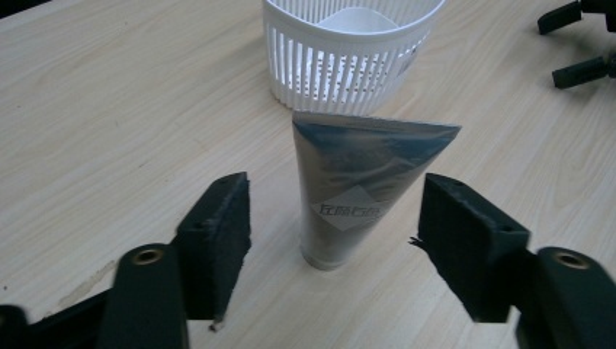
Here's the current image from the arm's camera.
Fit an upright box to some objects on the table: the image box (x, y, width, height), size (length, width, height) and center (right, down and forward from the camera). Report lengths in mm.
- gray squeeze tube: [292, 112, 169, 158]; [58, 22, 142]; [19, 25, 171] mm

